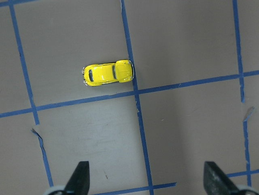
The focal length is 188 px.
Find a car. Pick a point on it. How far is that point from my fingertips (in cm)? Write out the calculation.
Where the fingertips would meet: pixel (145, 165), depth ≈ 16.0 cm
Car: pixel (108, 73), depth ≈ 39.0 cm
Ahead = object depth - fingertip depth = 39.0 - 16.0 = 23.0 cm
Right of the fingertips ≈ -5.9 cm
Down from the fingertips ≈ -10.9 cm
Total distance = sqrt(ahead^2 + right^2 + down^2) = sqrt(23.0^2 + (-5.9)^2 + (-10.9)^2) = 26.1 cm
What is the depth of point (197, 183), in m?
0.465
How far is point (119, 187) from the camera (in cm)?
46.6
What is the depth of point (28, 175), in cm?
46.1
